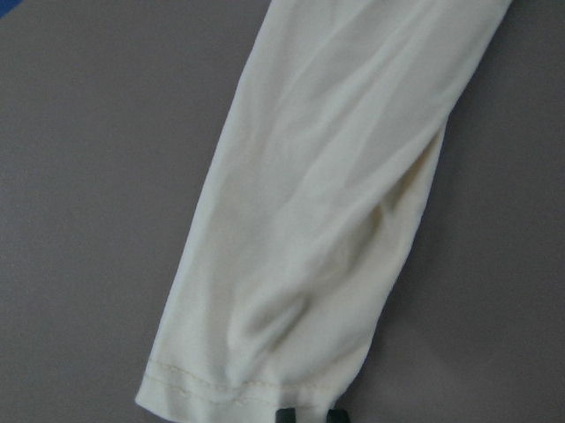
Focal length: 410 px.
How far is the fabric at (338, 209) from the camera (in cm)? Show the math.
Actual size ≈ 8.5 cm
Edge pixels: (212, 158), (412, 239)
Apparent size = √((412 - 212)² + (239 - 158)²) = 216 px
Depth = focal length × actual size / apparent size = 410 × 8.5 / 216 = 16.1 cm
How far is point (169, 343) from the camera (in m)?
0.16
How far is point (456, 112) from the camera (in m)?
0.17
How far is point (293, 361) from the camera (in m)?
0.16
